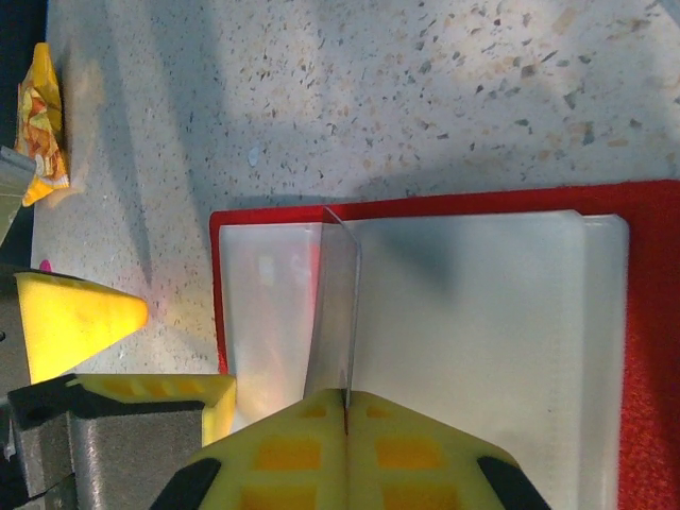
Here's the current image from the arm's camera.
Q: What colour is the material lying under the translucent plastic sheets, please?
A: Red
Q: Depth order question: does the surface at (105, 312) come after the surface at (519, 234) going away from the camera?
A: yes
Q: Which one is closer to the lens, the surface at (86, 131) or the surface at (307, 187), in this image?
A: the surface at (307, 187)
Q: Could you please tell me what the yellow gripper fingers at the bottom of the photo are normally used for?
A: Grasping and holding objects
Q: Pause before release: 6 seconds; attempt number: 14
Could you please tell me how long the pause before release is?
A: The pause before release is 6 seconds.
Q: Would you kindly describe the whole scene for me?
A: A yellow gripper is positioned over translucent plastic sheets that lie on something red, with one clear sheet standing up at its fingertips. The surface around them is pale and speckled. On the left there are another yellow-tipped gripper part and a crinkly yellow and orange packet.
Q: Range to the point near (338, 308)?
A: roughly 5.2 inches
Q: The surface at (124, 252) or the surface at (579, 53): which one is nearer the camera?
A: the surface at (579, 53)
